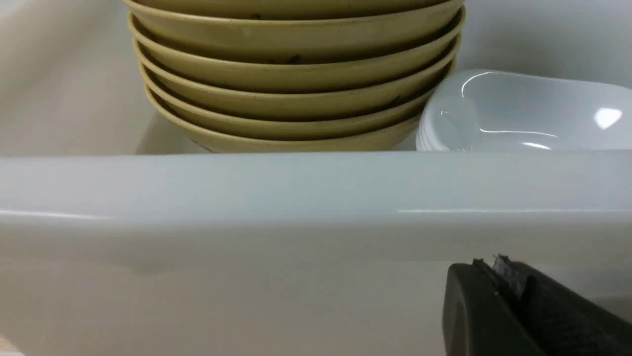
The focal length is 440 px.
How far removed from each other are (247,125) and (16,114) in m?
0.127

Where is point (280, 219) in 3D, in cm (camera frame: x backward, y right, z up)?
(-12.7, -1.1, -1.0)

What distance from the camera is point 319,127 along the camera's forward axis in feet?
0.848

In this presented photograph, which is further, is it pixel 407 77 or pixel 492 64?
pixel 492 64

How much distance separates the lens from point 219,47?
0.243 m

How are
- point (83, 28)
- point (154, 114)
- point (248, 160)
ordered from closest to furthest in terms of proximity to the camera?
point (248, 160), point (83, 28), point (154, 114)

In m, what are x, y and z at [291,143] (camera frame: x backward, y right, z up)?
(-0.265, -0.016, 0.024)

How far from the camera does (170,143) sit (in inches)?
16.14

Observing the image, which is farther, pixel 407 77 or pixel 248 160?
pixel 407 77

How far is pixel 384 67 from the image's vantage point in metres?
0.248

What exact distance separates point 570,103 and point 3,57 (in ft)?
1.048

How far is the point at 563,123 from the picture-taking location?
26.1 centimetres

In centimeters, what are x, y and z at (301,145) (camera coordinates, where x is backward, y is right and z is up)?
(-26.6, -1.0, 2.3)

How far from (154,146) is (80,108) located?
0.100m

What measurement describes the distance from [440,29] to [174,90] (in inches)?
6.60

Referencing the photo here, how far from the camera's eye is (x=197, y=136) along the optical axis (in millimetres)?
289

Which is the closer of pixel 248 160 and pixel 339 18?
pixel 248 160

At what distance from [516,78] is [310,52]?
5.20 inches

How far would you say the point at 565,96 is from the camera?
267mm

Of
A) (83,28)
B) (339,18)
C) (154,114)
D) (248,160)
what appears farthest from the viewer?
(154,114)

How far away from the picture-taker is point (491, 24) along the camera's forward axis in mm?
486

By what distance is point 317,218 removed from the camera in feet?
0.415

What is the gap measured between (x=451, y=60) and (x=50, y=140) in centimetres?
26.0
